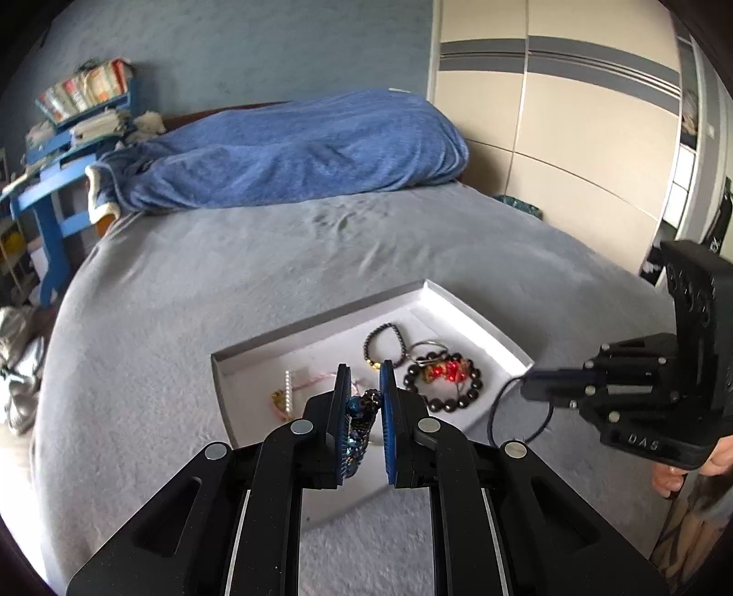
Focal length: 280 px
Q: which is nearer, the surface at <469, 112> or the surface at <563, 311>
A: I'd say the surface at <563, 311>.
Q: Which one is more in the foreground, the surface at <171, 343> or the surface at <400, 521>?
A: The surface at <400, 521> is in front.
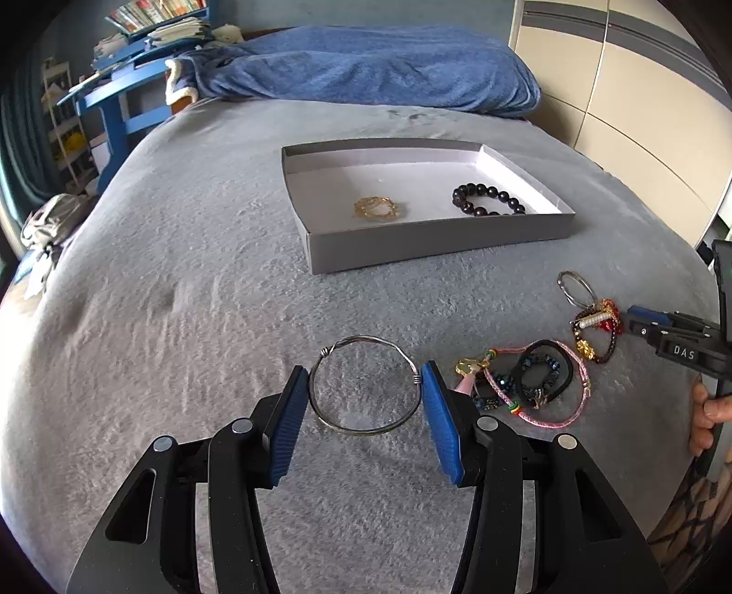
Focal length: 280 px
Q: which is nearer, the surface at <502, 306> or the surface at <417, 351>
A: I'd say the surface at <417, 351>.
Q: Which one is more in the foreground, the surface at <497, 158> or the surface at <263, 233>?
A: The surface at <263, 233> is in front.
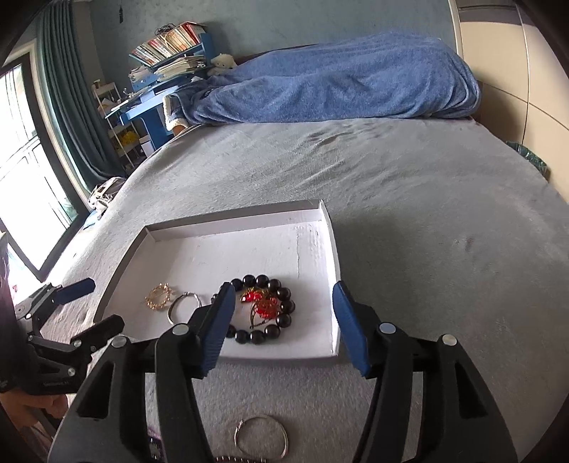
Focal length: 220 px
Q: which is nearer, the surface at <406, 246> or the surface at <262, 108>
A: I'd say the surface at <406, 246>.
Q: Which one is more in the foreground, the surface at <402, 261> or the surface at <277, 190>?
A: The surface at <402, 261> is in front.
